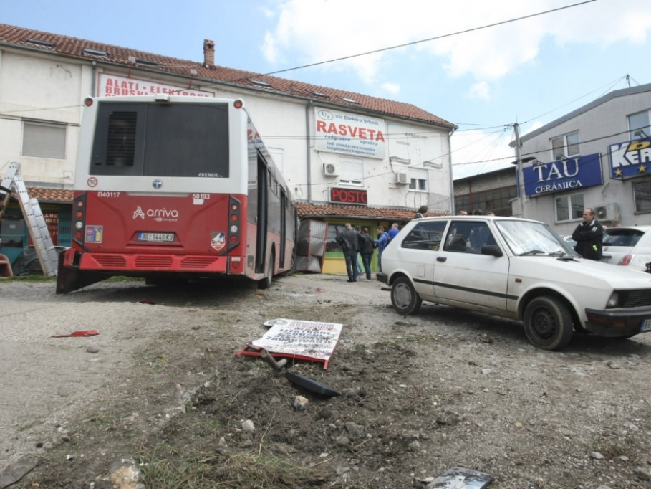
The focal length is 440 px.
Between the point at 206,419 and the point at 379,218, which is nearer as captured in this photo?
the point at 206,419

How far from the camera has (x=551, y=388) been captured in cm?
354

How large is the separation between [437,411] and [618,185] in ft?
68.6

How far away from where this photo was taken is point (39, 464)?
226 centimetres

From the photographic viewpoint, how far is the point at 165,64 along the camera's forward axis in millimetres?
20722

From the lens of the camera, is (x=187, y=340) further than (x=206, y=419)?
Yes

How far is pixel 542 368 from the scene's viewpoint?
406 centimetres

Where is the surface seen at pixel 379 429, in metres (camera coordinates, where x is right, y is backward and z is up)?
(0.35, -2.85, -1.20)

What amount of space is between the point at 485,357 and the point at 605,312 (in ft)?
4.00

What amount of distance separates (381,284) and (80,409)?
9.89 m

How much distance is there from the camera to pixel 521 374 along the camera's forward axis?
3895 millimetres

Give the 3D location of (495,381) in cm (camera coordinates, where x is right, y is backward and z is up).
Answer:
(144, -370, -116)

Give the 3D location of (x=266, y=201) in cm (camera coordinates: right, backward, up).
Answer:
(-114, -842, 83)

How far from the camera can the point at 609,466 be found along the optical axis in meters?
2.46

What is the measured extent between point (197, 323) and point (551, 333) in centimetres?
393

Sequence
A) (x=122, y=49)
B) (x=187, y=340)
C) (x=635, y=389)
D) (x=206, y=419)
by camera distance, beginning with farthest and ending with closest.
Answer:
(x=122, y=49), (x=187, y=340), (x=635, y=389), (x=206, y=419)

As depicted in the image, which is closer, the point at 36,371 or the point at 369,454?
the point at 369,454

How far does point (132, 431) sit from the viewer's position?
103 inches

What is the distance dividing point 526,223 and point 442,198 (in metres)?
20.5

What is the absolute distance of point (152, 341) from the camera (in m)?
4.21

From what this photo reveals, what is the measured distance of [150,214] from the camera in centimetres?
638

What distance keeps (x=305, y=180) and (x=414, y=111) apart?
10251mm

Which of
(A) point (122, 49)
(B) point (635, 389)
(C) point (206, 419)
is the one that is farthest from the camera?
(A) point (122, 49)
